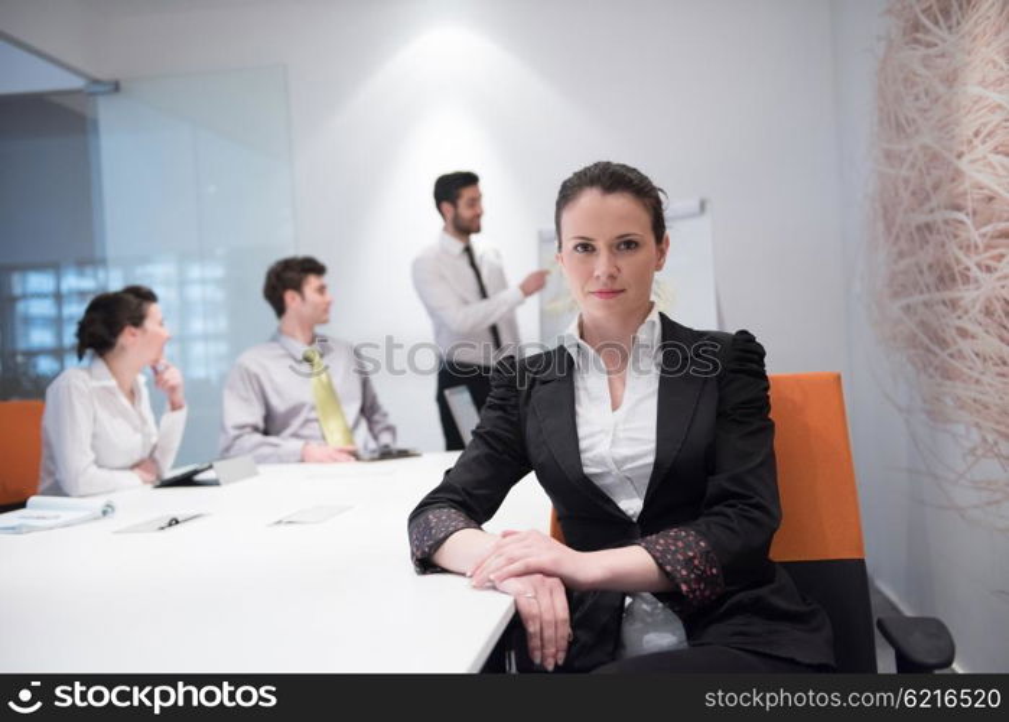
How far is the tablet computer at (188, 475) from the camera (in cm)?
255.7
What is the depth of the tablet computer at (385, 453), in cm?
292.0
